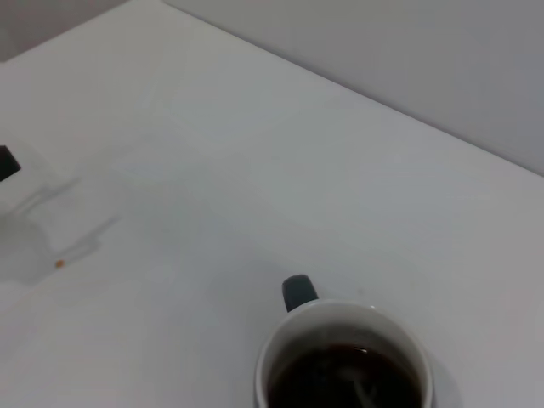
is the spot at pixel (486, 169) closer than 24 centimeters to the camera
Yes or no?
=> No
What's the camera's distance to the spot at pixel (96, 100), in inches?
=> Roughly 21.4 inches
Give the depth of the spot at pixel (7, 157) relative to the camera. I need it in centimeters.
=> Roughly 34.2 centimeters
